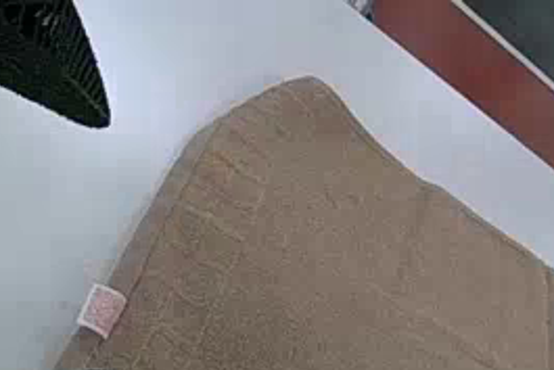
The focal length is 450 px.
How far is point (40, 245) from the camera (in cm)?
27.2
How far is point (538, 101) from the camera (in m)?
2.74
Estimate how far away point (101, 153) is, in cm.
31.6
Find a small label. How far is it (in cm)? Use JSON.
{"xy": [105, 302], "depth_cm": 27.6}
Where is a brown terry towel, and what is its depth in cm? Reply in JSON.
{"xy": [352, 354], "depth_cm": 34.7}
